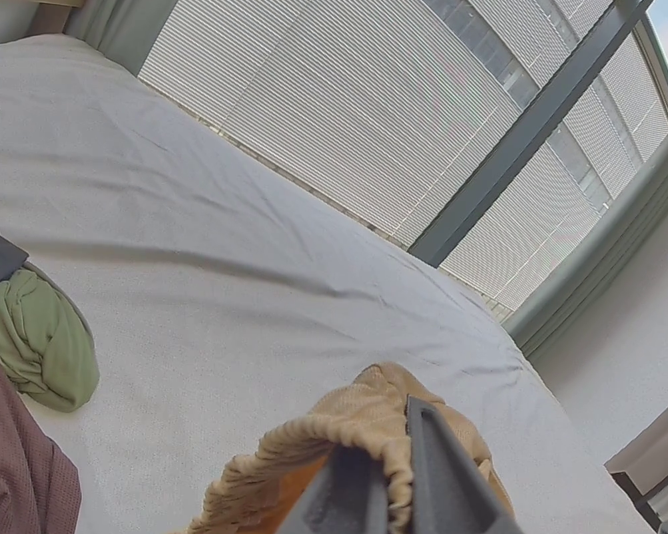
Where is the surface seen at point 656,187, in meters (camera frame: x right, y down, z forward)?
(1.745, -0.391, 1.348)

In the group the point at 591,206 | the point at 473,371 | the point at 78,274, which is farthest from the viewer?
the point at 591,206

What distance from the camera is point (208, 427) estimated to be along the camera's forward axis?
342 mm

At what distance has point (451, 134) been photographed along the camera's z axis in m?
1.313

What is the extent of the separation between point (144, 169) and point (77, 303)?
0.359 metres

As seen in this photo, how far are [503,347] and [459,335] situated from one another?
13.75 inches

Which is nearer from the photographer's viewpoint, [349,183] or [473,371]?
[473,371]

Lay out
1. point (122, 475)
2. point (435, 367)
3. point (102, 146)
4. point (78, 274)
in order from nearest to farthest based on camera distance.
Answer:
1. point (122, 475)
2. point (78, 274)
3. point (102, 146)
4. point (435, 367)

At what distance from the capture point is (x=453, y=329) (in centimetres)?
101.4

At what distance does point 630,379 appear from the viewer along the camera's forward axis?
141.5 cm

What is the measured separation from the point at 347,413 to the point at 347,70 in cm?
126.1

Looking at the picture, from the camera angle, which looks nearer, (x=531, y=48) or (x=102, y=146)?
(x=102, y=146)

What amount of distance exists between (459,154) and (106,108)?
1.284 m

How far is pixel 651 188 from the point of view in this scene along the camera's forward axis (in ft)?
4.423

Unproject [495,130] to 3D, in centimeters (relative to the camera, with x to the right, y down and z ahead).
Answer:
(70.1, -59.5, 133.1)

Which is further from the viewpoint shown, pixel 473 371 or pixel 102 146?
pixel 473 371

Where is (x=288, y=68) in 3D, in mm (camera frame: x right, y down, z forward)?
(-176, -671, 1073)

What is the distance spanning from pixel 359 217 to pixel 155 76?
0.951 m

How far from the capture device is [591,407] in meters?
1.538

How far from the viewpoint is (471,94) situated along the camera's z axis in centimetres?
122.0

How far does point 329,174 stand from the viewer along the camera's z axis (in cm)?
132.7

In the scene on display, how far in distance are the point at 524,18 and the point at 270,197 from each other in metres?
1.254

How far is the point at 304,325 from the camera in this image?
0.583 meters
